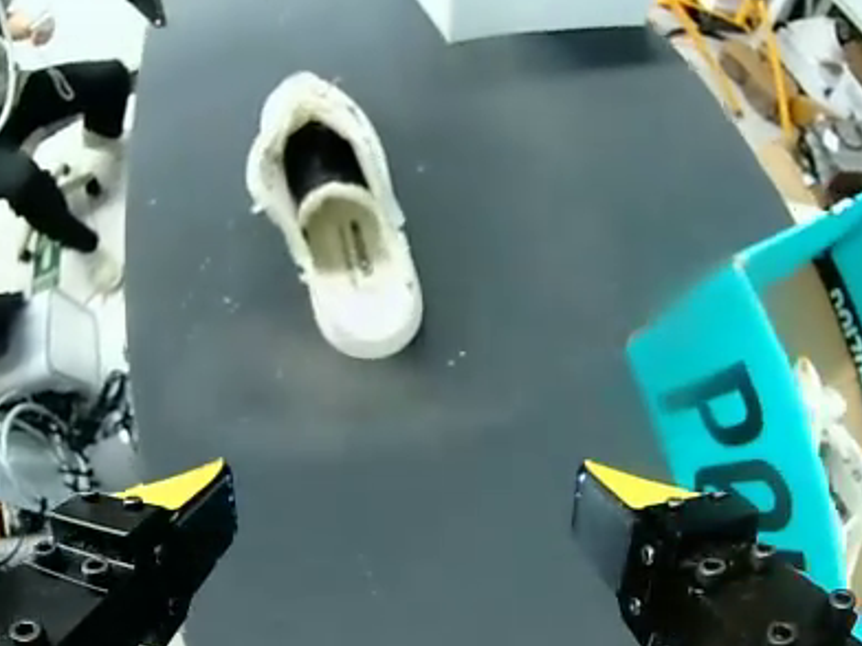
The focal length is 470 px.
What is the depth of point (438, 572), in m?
0.28
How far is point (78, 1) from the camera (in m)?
1.07
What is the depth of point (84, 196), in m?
1.38
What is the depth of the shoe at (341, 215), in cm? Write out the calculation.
Real span ≈ 7.8 cm
Edges: (282, 232), (394, 200)
Span in pixels = √((394 - 282)² + (232 - 200)²) = 116 px
Depth = focal length × real span / span in pixels = 470 × 7.8 / 116 = 31.6 cm
